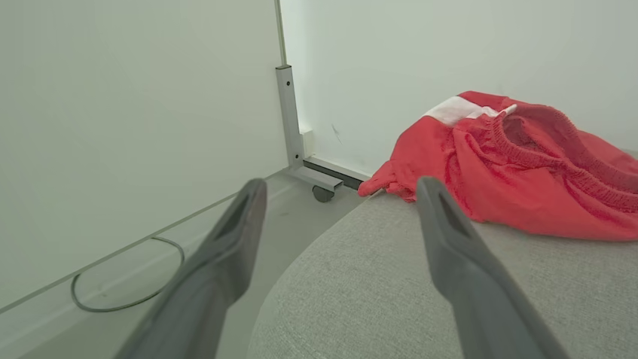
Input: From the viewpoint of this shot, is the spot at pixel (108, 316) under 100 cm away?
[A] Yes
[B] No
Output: A
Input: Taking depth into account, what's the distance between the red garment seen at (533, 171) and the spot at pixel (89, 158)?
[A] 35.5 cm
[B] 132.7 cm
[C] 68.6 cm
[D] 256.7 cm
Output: C
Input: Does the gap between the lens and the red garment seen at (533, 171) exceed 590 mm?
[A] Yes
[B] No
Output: B
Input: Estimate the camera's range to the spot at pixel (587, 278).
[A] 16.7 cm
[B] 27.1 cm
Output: B
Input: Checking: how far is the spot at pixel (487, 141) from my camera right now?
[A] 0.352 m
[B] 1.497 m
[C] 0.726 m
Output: A
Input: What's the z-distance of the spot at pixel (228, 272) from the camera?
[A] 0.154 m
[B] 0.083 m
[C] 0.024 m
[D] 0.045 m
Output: B
